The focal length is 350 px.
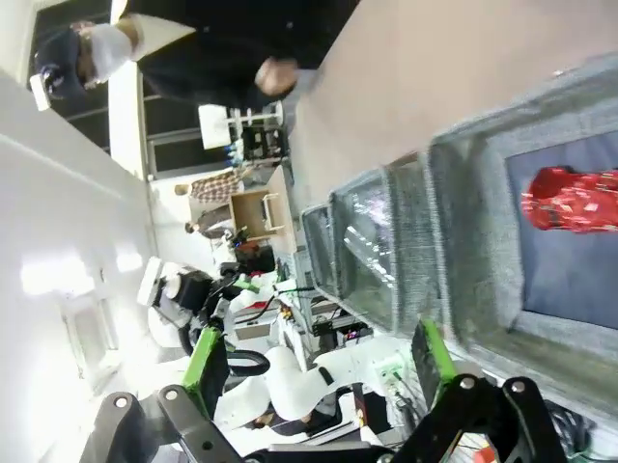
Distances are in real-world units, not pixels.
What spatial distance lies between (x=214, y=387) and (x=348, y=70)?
0.683m

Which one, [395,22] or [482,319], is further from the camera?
[395,22]

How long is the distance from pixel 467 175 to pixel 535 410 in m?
0.306

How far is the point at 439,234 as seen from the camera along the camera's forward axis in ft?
1.075

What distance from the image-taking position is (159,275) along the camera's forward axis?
53.5cm

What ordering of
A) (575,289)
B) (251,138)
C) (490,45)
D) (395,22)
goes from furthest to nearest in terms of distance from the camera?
1. (251,138)
2. (395,22)
3. (490,45)
4. (575,289)

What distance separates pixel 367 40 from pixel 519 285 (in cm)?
47.8

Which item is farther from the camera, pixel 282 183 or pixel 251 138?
pixel 251 138

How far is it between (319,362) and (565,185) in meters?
0.850

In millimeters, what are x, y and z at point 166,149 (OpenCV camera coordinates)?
(-2350, -1467, 5298)

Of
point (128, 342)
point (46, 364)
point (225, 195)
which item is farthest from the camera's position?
point (225, 195)

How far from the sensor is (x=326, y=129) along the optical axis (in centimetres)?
86.1

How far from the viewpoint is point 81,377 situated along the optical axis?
7.144 feet

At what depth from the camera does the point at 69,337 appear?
85.77 inches

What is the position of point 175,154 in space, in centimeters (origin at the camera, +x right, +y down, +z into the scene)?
(-220.1, -138.4, 533.5)

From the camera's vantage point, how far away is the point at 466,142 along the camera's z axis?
32.0cm

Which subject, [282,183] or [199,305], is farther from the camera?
[282,183]

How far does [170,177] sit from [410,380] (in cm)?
515.3

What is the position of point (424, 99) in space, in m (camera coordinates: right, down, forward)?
(0.158, -0.192, 0.440)

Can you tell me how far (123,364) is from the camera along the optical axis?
301.5 cm

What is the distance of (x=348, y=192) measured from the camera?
63.3 centimetres

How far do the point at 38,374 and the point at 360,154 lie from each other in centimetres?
235.8

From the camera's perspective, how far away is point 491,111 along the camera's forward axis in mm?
229
